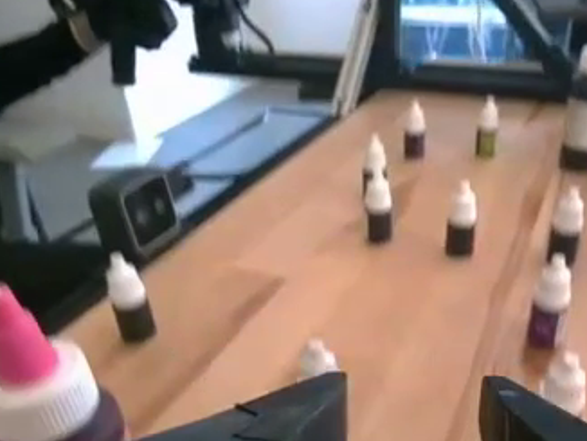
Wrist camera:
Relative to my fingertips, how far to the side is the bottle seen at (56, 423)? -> 9.7 cm to the left
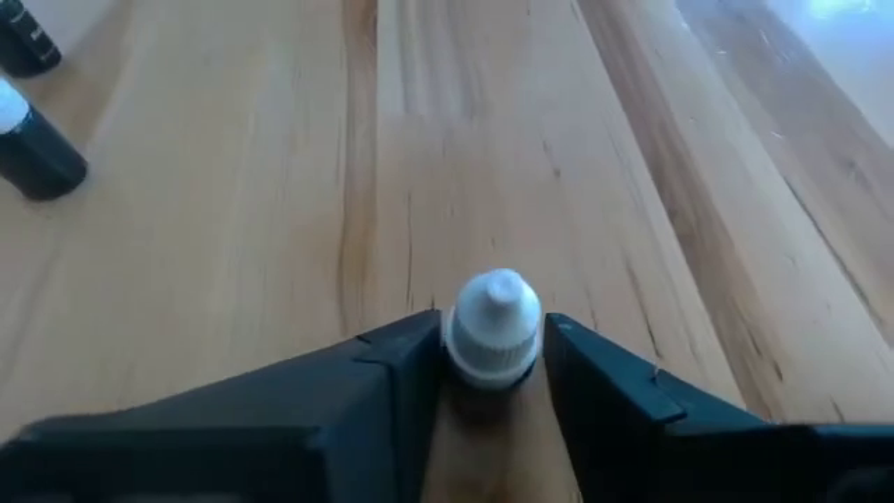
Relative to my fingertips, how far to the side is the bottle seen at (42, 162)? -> 12.8 cm to the left
